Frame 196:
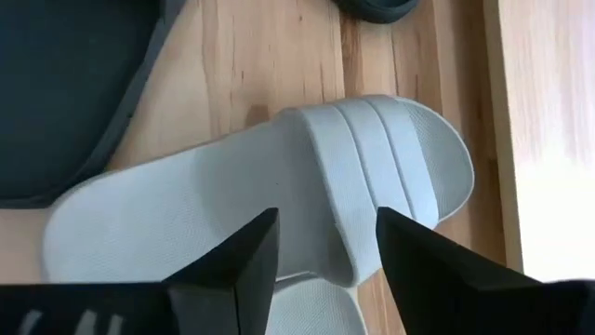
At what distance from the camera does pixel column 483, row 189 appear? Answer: about 251 millimetres
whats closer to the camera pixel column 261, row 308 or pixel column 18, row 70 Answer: pixel column 261, row 308
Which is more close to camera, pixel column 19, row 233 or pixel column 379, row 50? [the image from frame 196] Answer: pixel column 19, row 233
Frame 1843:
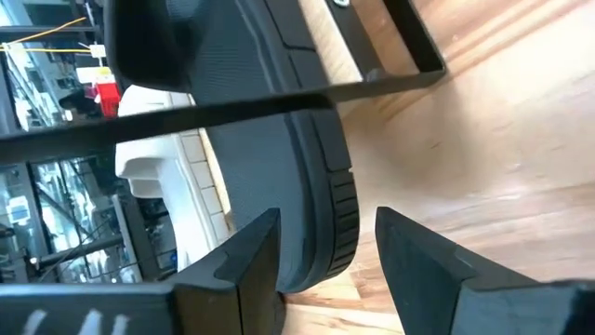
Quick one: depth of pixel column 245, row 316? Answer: about 63 millimetres
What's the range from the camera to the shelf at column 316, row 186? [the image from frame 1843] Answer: about 96 millimetres
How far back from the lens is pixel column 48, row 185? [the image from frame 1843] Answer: about 3350 millimetres
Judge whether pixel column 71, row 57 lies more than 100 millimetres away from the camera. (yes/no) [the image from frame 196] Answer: yes
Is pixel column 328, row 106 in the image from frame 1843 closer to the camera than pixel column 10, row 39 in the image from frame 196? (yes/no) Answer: yes
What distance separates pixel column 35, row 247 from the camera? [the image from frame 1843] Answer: about 3154 millimetres
